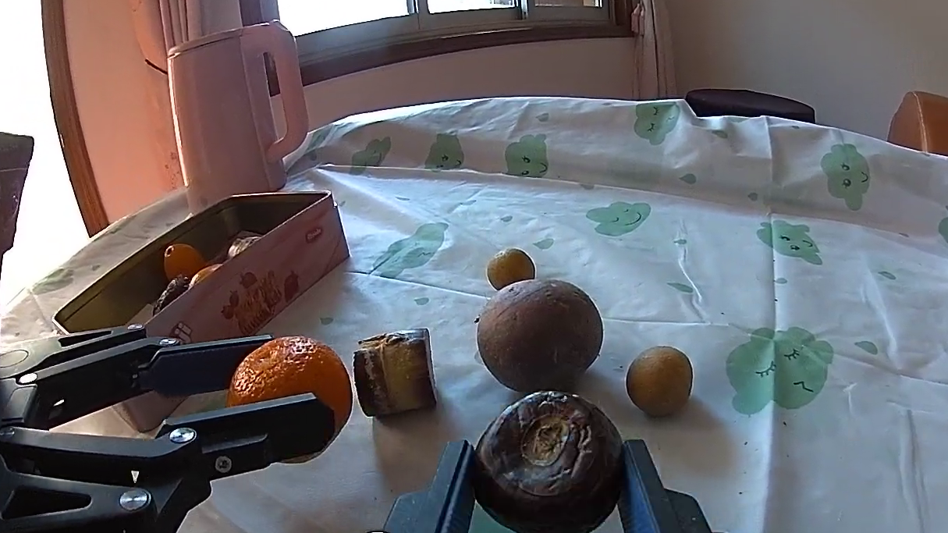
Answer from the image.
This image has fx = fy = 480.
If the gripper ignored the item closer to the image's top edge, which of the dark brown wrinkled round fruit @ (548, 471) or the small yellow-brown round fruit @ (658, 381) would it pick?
The dark brown wrinkled round fruit.
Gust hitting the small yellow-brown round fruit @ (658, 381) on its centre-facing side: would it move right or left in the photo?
Right.
